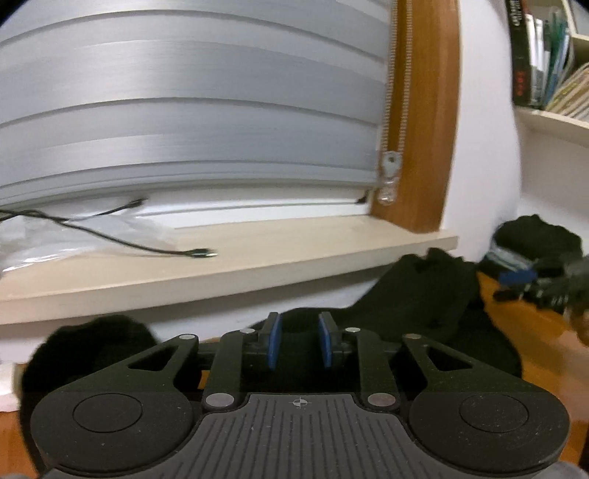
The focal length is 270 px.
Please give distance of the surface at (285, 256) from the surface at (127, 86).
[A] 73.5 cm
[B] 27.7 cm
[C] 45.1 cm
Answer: B
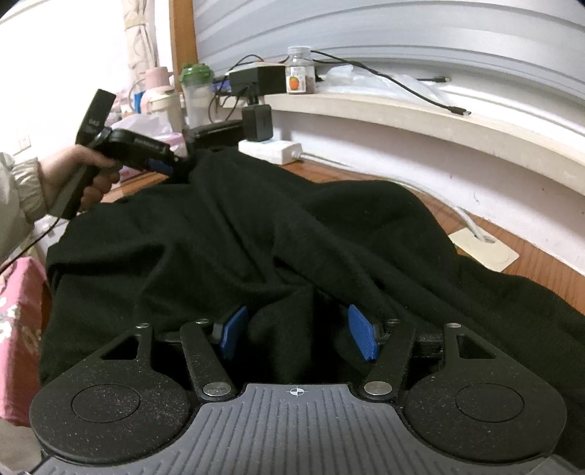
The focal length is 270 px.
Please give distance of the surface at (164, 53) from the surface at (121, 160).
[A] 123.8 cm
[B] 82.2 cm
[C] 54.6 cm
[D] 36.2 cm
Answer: A
